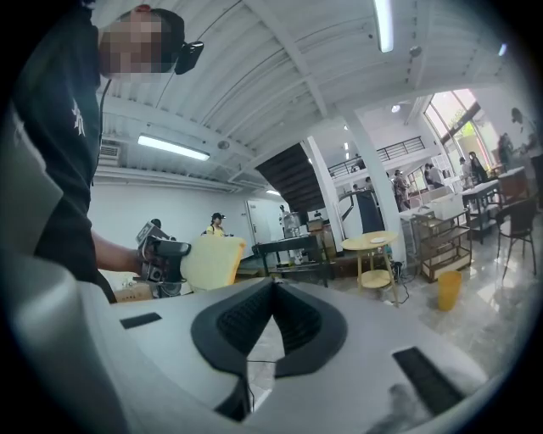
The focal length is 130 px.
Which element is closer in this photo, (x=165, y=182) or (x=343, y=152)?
(x=165, y=182)

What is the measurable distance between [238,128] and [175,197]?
222.4cm

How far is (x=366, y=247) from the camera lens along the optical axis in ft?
2.999

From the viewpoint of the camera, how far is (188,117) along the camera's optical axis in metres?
1.431

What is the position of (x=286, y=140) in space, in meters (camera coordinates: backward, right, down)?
(-2.262, 0.276, -1.470)

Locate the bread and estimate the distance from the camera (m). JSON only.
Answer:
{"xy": [212, 260], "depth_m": 0.206}

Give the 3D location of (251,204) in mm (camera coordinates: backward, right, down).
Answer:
(-4725, -761, -434)

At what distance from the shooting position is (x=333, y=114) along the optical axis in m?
1.749

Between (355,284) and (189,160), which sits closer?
(355,284)

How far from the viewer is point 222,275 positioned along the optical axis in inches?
7.44

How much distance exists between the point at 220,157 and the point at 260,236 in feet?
9.912

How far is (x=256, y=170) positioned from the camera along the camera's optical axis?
130.42 inches

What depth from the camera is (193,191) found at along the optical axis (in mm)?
3134

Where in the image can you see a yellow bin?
(449, 287)

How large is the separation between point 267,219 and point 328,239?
10.961ft

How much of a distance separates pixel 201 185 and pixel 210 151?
0.988 metres

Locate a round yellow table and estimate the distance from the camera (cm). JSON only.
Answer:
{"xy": [373, 244], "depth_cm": 91.3}

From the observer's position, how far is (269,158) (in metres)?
2.749

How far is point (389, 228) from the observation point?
1.413m

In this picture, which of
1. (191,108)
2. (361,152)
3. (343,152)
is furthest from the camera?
(343,152)
